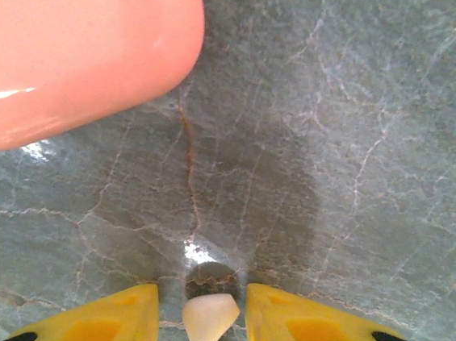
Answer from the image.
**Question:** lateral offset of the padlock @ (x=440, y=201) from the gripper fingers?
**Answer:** I can't find the padlock in this picture.

**Question:** Is there a pink case in view?
**Answer:** Yes.

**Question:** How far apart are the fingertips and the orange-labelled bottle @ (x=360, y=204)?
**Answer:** I can't tell, because I don't see any orange-labelled bottle.

